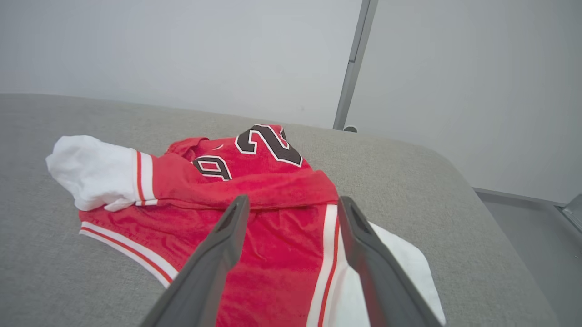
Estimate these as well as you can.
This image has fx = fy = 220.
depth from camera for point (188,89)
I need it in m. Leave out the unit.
0.65

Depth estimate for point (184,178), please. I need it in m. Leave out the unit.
0.22

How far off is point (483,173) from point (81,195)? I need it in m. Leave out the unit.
1.08

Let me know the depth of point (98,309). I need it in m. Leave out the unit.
0.17

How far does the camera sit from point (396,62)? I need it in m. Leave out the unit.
0.59

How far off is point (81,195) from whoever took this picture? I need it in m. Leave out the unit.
0.22

